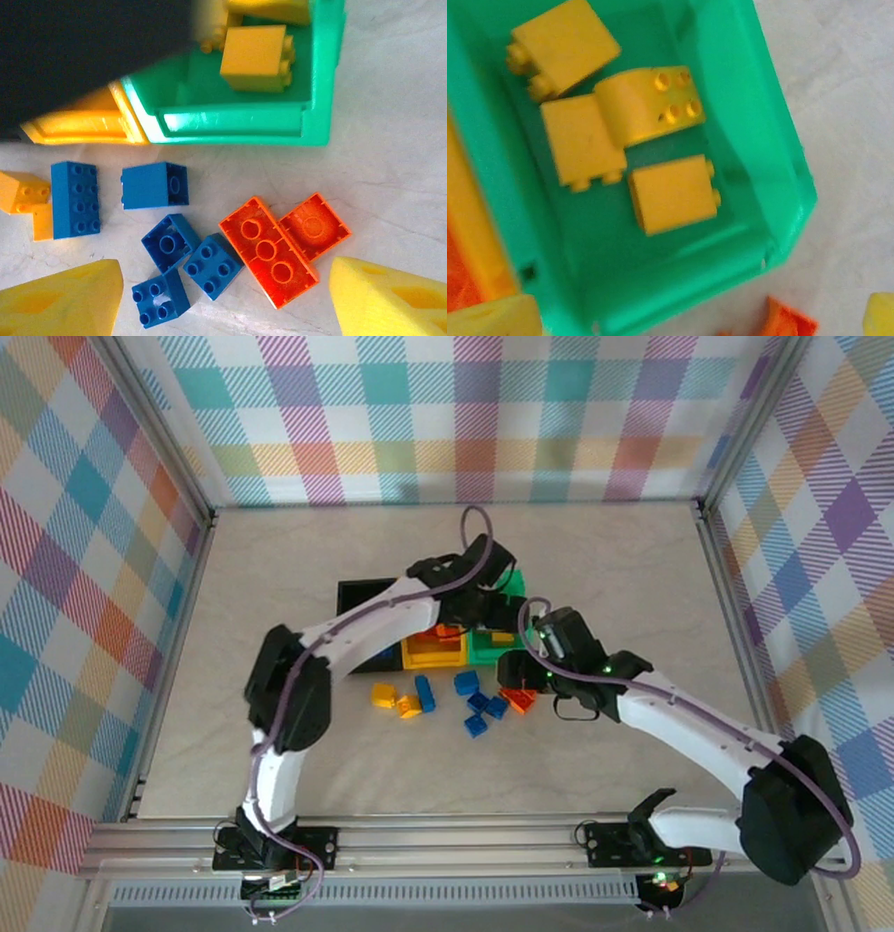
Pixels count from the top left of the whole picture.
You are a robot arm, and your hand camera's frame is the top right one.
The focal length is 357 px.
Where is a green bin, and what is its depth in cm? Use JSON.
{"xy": [781, 132], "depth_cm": 15.0}
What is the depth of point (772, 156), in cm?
15.8
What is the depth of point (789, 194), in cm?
15.7
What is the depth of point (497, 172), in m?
0.118
